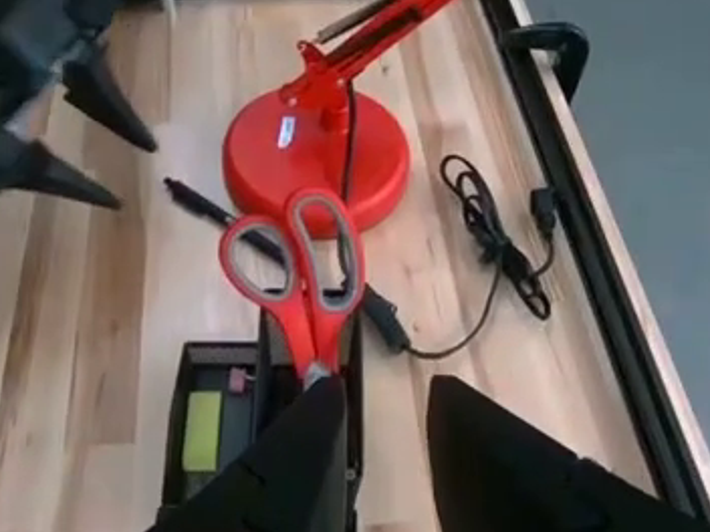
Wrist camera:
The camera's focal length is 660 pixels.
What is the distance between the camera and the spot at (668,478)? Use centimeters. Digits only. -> 40.1
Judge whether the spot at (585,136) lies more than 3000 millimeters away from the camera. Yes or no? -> No
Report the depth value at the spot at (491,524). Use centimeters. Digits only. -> 7.5
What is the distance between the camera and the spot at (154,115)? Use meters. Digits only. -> 0.559
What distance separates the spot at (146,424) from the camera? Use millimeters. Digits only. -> 405
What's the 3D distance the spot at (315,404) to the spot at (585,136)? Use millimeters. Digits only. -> 1895
